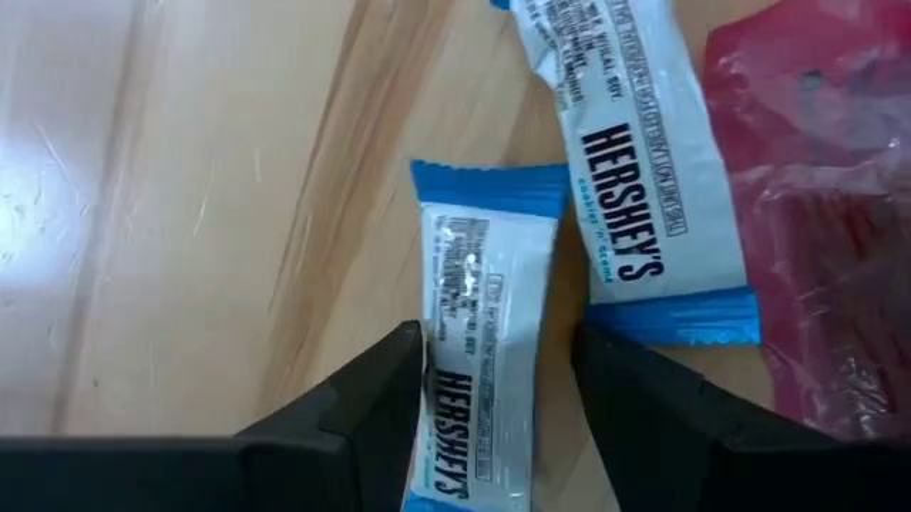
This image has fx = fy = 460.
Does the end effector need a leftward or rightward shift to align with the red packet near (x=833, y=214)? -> Pretty sure it's right.
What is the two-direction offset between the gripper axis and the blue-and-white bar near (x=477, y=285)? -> Approximately 0.007 m left and 0.020 m up.
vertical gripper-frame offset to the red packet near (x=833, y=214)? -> Approximately 0.034 m up.
